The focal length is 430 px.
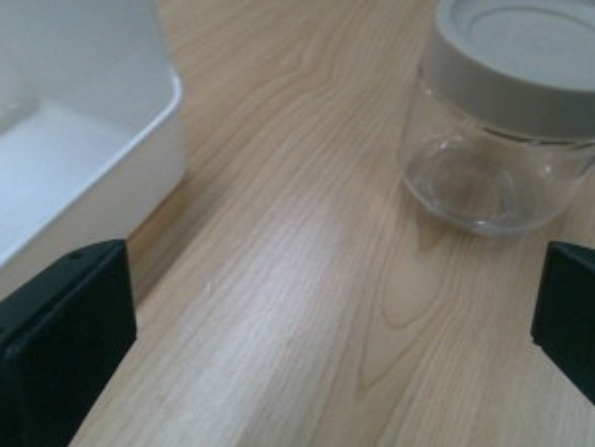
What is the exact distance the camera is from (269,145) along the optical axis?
24.3 cm

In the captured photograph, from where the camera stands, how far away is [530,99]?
5.26 inches

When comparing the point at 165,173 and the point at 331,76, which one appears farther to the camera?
the point at 331,76

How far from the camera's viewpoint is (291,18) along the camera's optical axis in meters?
0.333

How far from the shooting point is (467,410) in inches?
6.07

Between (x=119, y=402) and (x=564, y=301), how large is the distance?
0.482 ft

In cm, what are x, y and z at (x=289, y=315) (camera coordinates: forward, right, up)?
(17.7, -0.3, -3.8)

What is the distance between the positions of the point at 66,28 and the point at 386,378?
21.3 centimetres

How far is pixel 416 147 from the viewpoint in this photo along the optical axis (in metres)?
0.183

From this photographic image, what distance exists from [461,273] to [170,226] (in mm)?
136

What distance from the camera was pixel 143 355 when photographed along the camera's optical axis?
167 mm

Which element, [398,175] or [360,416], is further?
[398,175]

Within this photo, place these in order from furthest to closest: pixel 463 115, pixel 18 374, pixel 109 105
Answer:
pixel 109 105 > pixel 463 115 > pixel 18 374

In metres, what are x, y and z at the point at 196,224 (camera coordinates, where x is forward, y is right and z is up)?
(0.207, -0.049, -0.001)

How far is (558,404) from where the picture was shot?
15.5cm

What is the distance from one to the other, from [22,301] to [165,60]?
14.7 centimetres

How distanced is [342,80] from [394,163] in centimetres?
8.1

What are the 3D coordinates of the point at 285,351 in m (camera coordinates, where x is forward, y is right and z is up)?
(0.168, -0.005, -0.050)

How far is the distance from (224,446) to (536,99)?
0.153 metres

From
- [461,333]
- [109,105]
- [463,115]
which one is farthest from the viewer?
[109,105]

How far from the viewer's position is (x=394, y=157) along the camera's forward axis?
0.237m

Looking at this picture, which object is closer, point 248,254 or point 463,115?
point 463,115

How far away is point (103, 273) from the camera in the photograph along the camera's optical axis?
0.078 m
